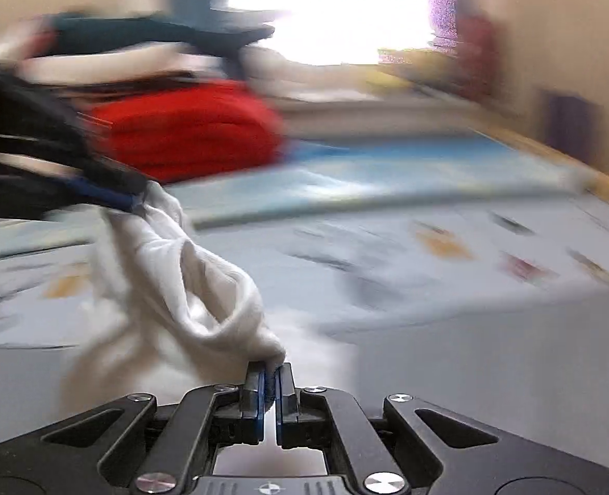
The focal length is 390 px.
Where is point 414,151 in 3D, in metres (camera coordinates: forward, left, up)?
(1.113, -0.332, 0.289)

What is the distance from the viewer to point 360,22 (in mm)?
1999

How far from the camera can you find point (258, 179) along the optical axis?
3.008ft

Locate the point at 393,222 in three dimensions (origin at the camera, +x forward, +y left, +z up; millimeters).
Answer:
(672, -157, 45)

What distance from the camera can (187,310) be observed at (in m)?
0.147

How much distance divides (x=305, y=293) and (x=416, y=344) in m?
0.163

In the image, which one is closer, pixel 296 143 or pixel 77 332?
pixel 77 332

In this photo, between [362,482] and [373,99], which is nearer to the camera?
[362,482]

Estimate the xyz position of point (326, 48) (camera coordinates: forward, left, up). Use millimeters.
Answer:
(2097, -151, 1187)

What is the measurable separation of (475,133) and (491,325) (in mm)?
1209

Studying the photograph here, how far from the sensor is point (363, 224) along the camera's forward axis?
2.223 ft

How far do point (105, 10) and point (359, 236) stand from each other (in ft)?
4.439

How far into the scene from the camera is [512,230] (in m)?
0.617

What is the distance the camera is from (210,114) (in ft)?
2.883

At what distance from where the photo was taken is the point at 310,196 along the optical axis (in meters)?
0.794

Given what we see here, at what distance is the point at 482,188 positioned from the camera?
0.783 metres

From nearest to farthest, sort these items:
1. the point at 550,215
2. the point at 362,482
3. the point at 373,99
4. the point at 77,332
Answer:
the point at 362,482, the point at 77,332, the point at 550,215, the point at 373,99

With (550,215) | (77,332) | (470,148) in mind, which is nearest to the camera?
(77,332)

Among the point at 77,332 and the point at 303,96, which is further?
the point at 303,96

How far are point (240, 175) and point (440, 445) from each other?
0.928 meters

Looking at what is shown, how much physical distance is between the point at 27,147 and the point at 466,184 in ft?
2.728

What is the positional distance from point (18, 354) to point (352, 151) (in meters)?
0.989

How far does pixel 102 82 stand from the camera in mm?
911
